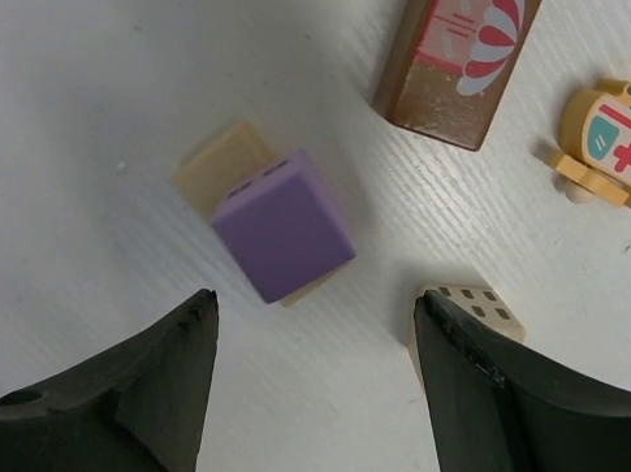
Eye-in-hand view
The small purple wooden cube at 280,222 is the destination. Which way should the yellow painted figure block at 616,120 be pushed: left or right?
Left.

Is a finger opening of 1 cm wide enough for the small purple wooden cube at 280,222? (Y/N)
N.

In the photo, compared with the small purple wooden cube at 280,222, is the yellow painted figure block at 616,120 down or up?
Up.

